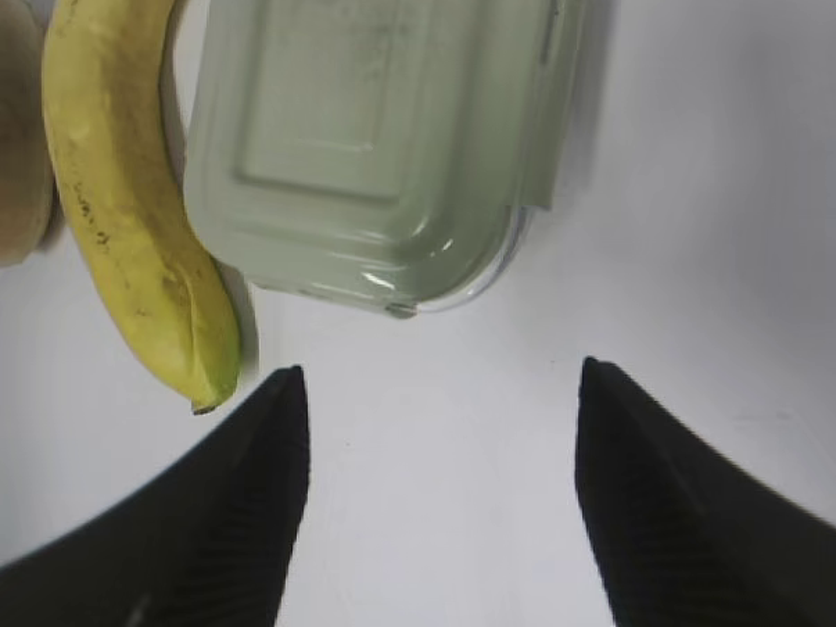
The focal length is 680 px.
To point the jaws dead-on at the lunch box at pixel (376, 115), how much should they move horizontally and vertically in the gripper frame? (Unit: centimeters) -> 1.4 cm left, 3.8 cm up
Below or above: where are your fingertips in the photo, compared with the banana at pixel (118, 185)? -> below
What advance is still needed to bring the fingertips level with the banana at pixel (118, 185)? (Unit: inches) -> 5.4 in
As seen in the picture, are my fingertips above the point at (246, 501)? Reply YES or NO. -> YES
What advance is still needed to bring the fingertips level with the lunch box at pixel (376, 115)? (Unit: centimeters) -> 7.1 cm
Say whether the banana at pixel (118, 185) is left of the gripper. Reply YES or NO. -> YES
